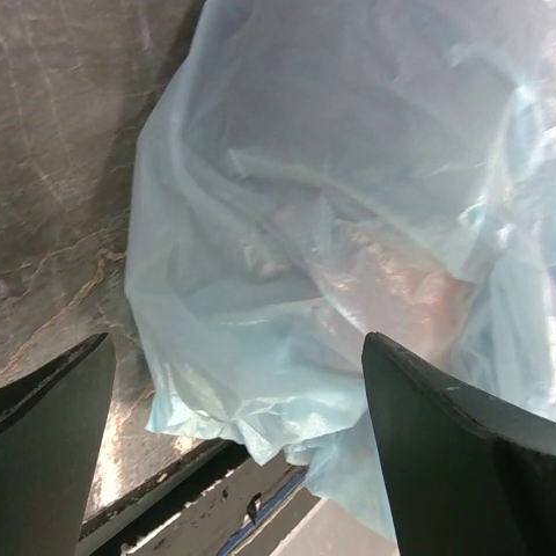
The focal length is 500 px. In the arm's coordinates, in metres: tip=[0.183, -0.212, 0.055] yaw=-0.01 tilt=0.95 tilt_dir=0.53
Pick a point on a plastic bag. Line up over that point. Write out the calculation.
Plastic bag: pixel (394, 185)
Spot straight below the gripper: (207, 328)
Gap right in the picture ≈ 0.033 m
Gap up in the picture ≈ 0.046 m
Picture right, in the arm's axes = (cos(yaw), sin(yaw)) = (cos(-0.01), sin(-0.01)) = (1.000, -0.010)
Picture up, in the arm's axes = (-sin(yaw), cos(yaw)) = (0.010, 1.000)
Move = gap right · picture right + gap up · picture up = 0.033 · (1.000, -0.010) + 0.046 · (0.010, 1.000) = (0.033, 0.046) m
Target = tip + move = (0.183, -0.212) + (0.033, 0.046) = (0.216, -0.166) m
Length of the move = √(0.033² + 0.046²) = 0.057 m
Already lined up (within 0.02 m)? 0.057 ≥ 0.02, so no
